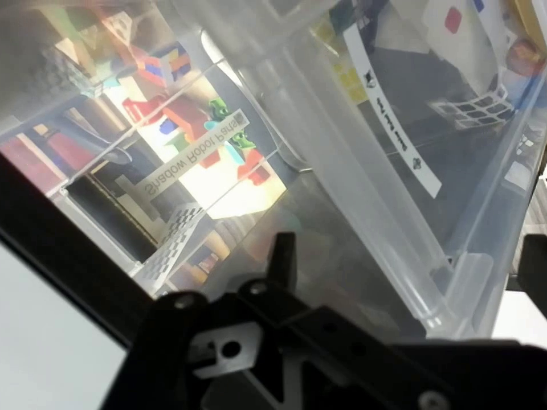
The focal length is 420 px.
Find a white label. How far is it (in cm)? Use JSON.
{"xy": [426, 177], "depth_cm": 22.0}
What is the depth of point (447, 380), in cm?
8.5
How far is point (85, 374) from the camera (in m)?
0.149
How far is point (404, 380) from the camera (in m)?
0.074
